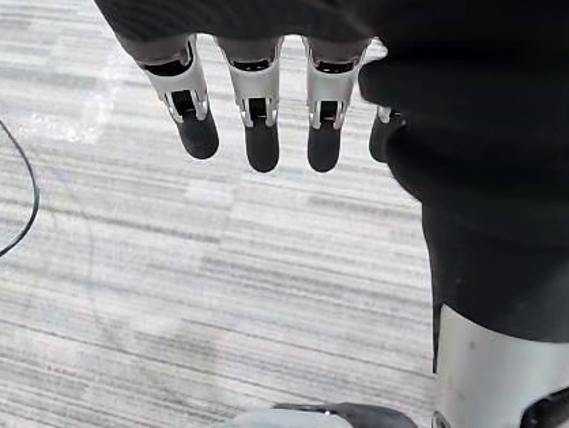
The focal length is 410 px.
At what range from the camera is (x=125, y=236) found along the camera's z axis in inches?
27.81

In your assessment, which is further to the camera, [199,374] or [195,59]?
[199,374]

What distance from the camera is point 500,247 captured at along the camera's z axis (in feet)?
0.208

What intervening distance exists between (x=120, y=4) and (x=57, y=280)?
2.319ft

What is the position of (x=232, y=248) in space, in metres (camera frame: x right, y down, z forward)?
(-0.086, 0.058, 0.672)

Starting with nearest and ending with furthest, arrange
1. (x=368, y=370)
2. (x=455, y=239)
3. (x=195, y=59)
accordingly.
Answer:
(x=455, y=239) < (x=195, y=59) < (x=368, y=370)

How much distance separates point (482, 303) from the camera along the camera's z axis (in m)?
0.070

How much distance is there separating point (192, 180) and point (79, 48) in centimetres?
41.4

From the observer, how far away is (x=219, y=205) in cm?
70.7

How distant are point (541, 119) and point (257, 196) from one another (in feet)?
2.149

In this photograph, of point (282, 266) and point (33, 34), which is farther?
point (33, 34)

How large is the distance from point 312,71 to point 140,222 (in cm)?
61.4

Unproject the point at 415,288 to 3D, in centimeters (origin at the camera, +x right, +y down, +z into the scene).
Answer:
(20.0, 11.3, 60.5)

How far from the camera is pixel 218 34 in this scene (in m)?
0.097

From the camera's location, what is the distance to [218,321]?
62.4 centimetres

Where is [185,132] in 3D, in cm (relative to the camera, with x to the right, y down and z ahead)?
(-4.0, -3.3, 17.6)

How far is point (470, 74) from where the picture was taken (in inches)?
2.23

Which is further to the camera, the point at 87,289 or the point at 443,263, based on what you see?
the point at 87,289

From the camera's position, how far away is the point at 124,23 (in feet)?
0.330

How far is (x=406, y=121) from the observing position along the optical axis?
7.2 centimetres

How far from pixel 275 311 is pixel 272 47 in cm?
51.9

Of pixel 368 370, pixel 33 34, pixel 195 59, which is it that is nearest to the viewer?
pixel 195 59

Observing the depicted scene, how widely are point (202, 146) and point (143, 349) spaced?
0.526 m
